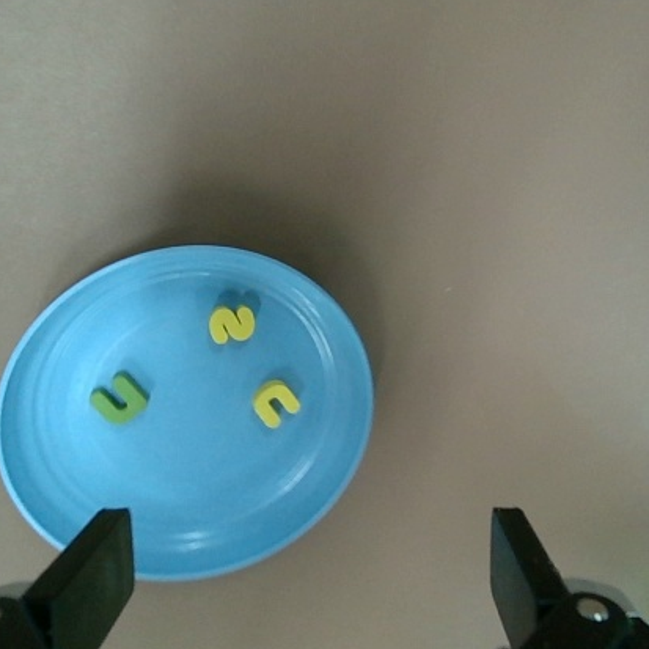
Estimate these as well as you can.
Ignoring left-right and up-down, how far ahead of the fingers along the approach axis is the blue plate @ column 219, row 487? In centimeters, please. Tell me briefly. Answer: Around 19.0 cm forward.
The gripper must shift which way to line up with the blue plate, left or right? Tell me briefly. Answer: For the blue plate, it's left.
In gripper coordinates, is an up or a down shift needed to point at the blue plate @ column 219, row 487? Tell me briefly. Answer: It's down.
